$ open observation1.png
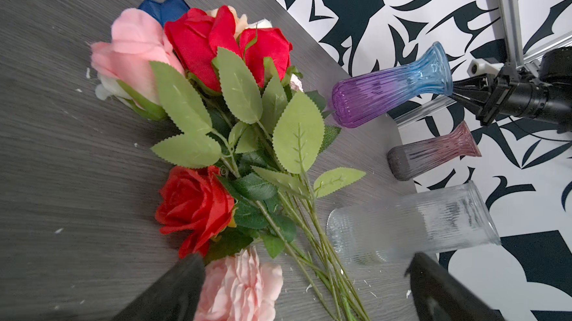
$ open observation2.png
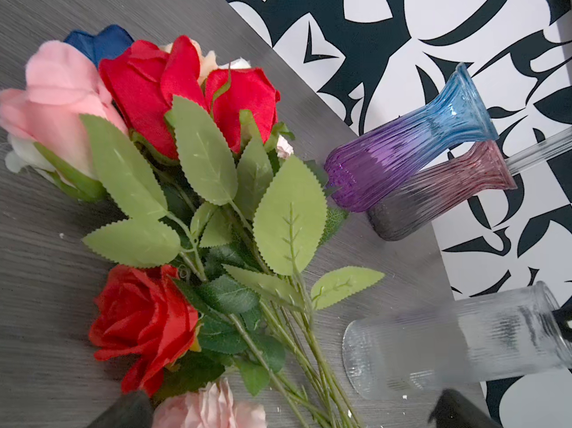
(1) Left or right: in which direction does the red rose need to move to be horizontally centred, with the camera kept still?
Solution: right
